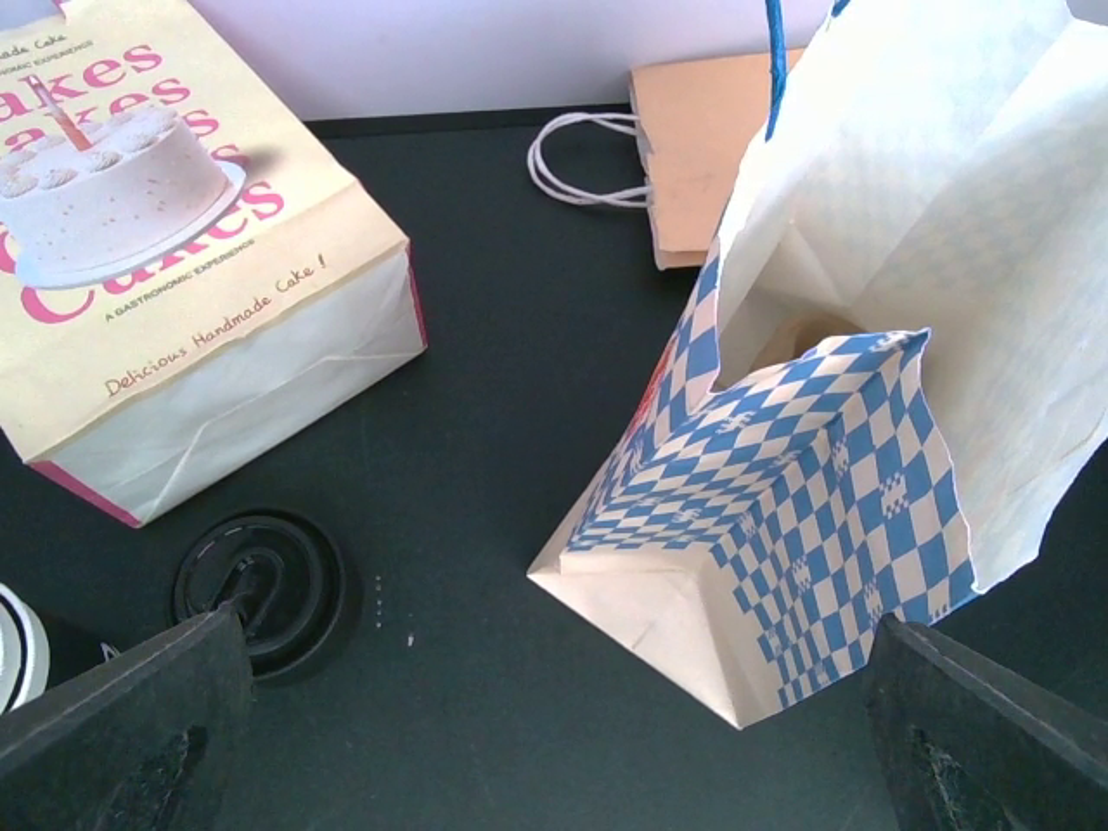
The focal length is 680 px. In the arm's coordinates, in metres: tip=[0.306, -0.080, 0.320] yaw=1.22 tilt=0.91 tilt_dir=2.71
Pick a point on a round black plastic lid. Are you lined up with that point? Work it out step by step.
Round black plastic lid: at (270, 563)
Where the gripper would land, going straight down: (504, 729)
Offset right in the picture ~ -0.121 m
Offset up in the picture ~ 0.072 m
Picture right, in the arm's axes = (cos(yaw), sin(yaw)) = (cos(1.22), sin(1.22)) = (0.344, 0.939)
Picture up, in the arm's axes = (-sin(yaw), cos(yaw)) = (-0.939, 0.344)
Move = offset right * picture right + offset up * picture up = -0.121 * (0.344, 0.939) + 0.072 * (-0.939, 0.344) = (-0.109, -0.089) m
Goal = tip + move = (0.306, -0.080) + (-0.109, -0.089) = (0.197, -0.169) m
Distance to move = sqrt((-0.109)**2 + (-0.089)**2) = 0.141 m
Lined up (within 0.02 m)? 0.141 >= 0.02, so no
